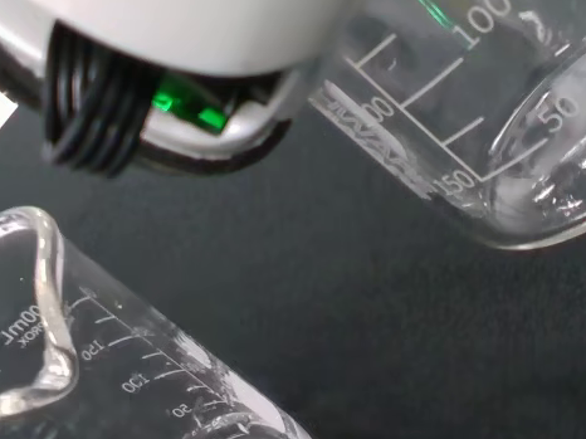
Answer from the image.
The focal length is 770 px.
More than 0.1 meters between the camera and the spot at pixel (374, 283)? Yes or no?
Yes
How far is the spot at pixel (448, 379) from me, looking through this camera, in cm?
19.6 centimeters
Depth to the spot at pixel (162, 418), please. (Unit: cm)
21.4 centimeters
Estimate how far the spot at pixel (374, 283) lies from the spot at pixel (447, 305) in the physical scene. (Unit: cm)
3.0 centimeters
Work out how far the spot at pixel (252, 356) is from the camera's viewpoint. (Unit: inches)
9.8 inches
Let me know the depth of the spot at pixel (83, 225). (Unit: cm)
40.0 centimeters
